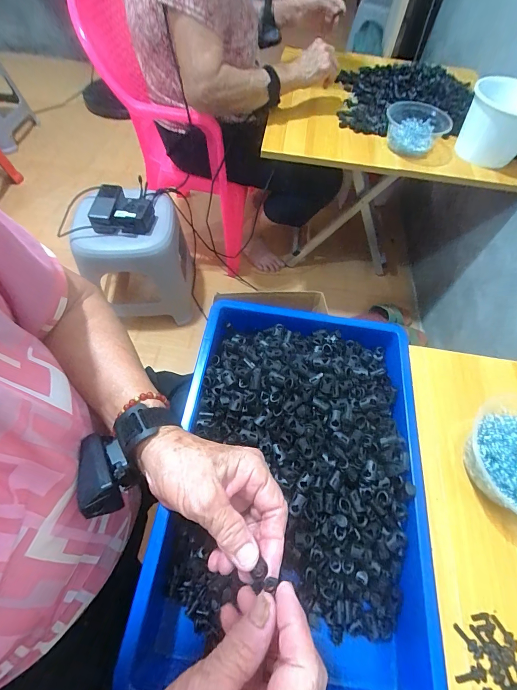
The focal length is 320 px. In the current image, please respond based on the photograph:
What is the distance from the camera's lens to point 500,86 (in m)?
0.628

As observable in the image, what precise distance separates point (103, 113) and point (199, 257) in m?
1.129

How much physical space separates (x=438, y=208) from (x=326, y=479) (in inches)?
48.22

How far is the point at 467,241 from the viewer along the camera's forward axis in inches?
37.94

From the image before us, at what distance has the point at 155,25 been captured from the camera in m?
0.672

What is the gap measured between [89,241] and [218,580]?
0.848m

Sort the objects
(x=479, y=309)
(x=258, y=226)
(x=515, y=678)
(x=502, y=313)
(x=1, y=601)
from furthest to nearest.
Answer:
(x=258, y=226), (x=479, y=309), (x=502, y=313), (x=515, y=678), (x=1, y=601)

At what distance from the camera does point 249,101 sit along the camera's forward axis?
721 millimetres

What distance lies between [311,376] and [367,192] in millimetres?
782

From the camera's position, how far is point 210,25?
0.628 m

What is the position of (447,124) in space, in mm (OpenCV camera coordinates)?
(414, -484, 705)

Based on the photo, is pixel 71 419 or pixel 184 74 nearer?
pixel 71 419

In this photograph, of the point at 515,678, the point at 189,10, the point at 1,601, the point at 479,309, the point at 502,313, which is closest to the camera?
the point at 1,601

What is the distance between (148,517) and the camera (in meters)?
0.457

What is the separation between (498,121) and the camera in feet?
2.126

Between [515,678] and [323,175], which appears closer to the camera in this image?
[515,678]

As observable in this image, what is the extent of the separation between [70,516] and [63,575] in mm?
51

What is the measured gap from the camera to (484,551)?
1.131 feet

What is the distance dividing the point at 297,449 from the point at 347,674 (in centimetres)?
19.5

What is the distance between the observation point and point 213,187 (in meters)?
0.927

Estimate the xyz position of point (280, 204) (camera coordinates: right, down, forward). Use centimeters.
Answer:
(6.5, -41.5, 95.0)

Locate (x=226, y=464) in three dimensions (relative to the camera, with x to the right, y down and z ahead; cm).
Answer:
(-2.5, 9.5, 25.4)

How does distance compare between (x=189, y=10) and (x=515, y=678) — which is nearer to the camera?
(x=515, y=678)
